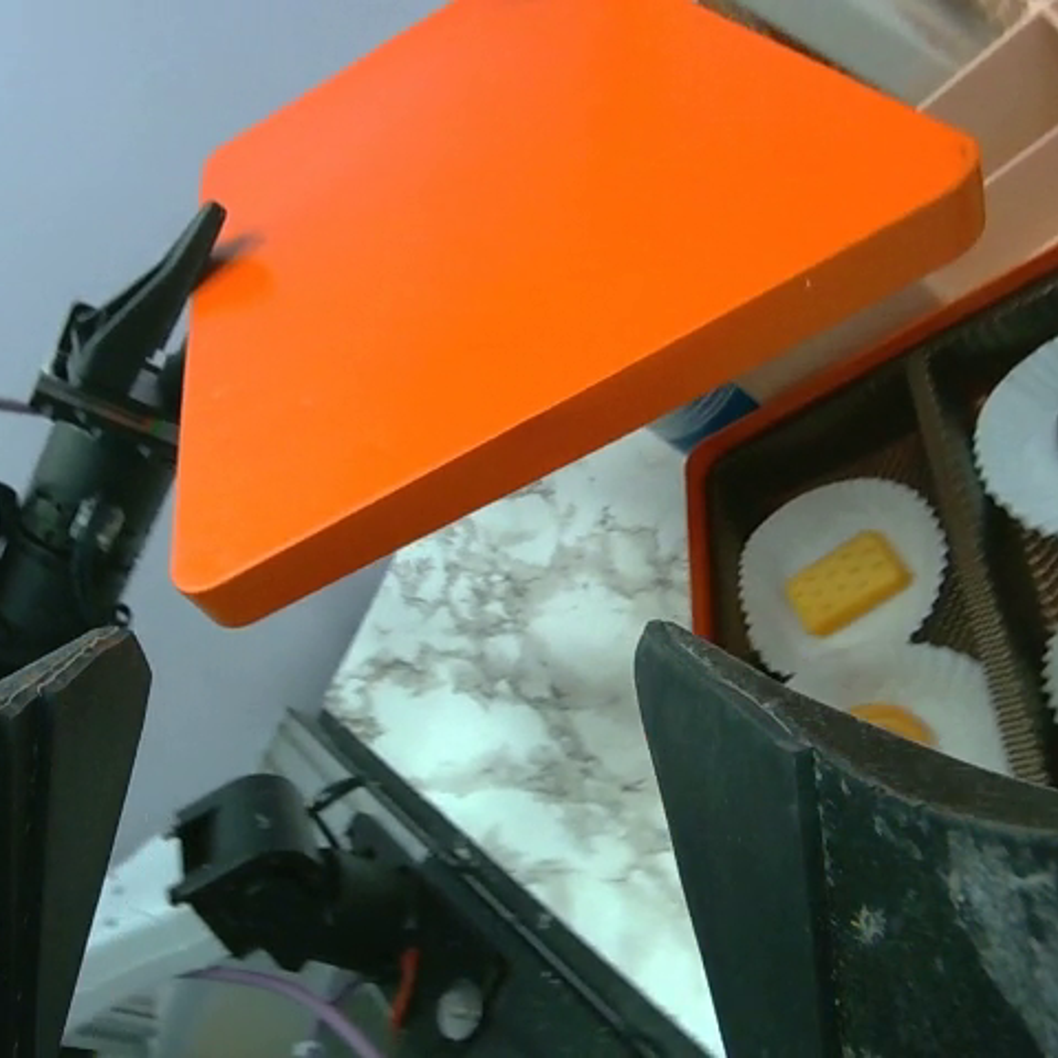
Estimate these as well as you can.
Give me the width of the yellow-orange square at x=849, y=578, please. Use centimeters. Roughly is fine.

3 centimeters

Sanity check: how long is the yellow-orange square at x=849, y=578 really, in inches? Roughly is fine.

2 inches

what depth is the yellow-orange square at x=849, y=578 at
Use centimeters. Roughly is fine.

37 centimeters

